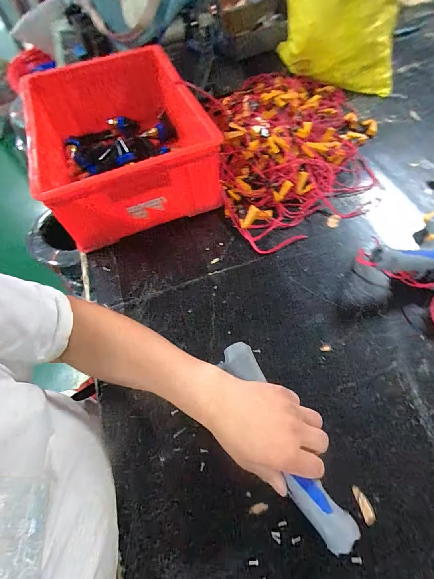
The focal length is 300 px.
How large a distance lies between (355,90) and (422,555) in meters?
0.904

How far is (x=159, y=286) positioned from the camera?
1.704ft

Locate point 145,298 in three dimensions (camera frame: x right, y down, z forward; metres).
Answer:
(-0.120, 0.015, 0.514)

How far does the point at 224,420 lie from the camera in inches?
11.83

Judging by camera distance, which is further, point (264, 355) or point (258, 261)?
point (258, 261)

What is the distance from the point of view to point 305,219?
0.569 meters

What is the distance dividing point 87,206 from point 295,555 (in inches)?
21.09

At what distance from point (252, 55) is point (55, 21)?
2.806 ft

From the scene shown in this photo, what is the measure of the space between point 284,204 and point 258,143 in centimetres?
13.3

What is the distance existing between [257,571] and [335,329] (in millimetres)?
306

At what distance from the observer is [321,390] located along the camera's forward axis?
415 millimetres

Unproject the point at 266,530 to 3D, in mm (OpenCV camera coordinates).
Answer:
(55, 269, 341)

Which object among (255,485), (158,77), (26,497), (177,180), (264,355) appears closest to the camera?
(26,497)

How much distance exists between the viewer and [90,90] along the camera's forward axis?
0.672 meters

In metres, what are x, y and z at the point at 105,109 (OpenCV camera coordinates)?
(-0.257, -0.413, 0.700)

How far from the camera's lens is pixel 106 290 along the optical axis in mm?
523

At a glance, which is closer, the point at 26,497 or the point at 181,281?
the point at 26,497

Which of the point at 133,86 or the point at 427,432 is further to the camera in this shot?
the point at 133,86

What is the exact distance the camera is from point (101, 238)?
55.5 cm

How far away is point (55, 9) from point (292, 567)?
1723 millimetres

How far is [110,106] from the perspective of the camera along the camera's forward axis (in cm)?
69.0

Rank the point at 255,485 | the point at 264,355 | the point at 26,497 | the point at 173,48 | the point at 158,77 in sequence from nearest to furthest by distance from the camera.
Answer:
the point at 26,497
the point at 255,485
the point at 264,355
the point at 158,77
the point at 173,48

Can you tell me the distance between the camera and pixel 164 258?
550mm
